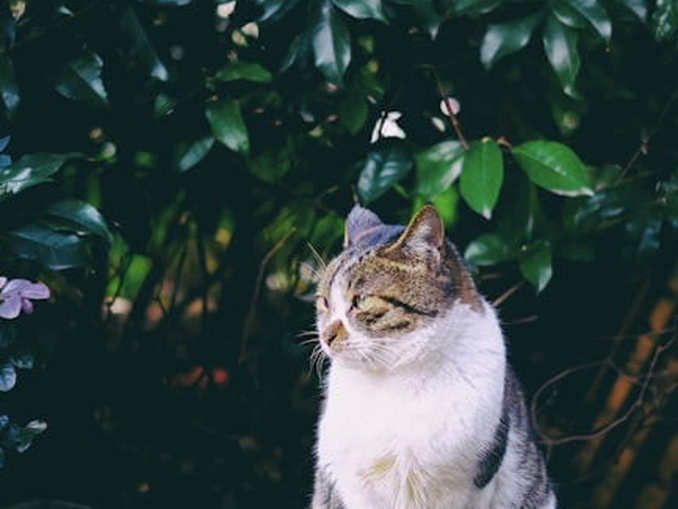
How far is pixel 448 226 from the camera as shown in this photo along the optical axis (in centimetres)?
356

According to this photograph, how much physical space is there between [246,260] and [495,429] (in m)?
1.38

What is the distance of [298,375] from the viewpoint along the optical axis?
3.81 meters

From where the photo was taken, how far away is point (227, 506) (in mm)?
3619

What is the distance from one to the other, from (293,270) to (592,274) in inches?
35.5

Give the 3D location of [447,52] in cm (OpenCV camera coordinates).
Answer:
(29, -55, 355)

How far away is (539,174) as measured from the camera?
3.11 metres

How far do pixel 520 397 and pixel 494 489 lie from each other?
345 millimetres

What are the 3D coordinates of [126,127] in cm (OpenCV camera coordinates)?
(-53, -32, 327)

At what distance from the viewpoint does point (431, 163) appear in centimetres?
318

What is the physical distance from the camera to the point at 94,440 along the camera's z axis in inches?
142

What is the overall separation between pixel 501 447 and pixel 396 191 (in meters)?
1.07

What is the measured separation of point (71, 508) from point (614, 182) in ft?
5.50

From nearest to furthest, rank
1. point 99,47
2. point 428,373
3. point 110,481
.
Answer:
point 428,373 → point 99,47 → point 110,481

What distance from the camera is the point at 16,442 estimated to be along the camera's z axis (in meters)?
2.67

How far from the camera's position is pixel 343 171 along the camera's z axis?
3.49m

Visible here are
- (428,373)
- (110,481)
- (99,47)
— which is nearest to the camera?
(428,373)

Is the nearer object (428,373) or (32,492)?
(428,373)

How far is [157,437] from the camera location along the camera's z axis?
368 centimetres

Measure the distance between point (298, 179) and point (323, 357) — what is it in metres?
0.62

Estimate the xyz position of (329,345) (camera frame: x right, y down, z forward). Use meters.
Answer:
(-0.02, 0.17, 2.45)

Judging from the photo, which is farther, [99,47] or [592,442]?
[592,442]
